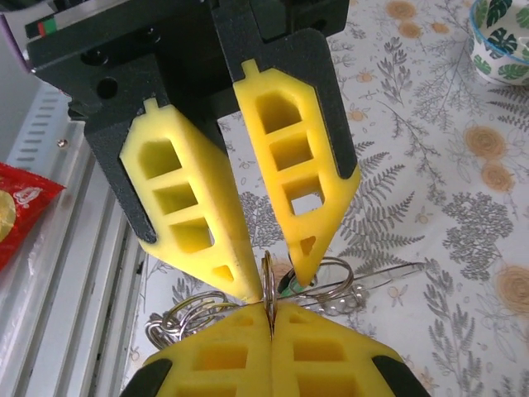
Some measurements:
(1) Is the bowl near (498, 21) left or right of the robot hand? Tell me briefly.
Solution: Should be right.
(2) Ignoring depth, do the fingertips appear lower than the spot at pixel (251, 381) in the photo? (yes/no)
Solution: No.
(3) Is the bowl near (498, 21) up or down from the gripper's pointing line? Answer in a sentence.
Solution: It's up in the gripper's frame.
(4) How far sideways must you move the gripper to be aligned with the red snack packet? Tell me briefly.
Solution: Estimate: 20.4 centimeters left.
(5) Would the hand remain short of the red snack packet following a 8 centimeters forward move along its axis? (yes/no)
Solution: yes
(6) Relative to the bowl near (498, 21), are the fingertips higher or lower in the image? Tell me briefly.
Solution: In the image, the fingertips appear lower than the bowl near (498, 21).
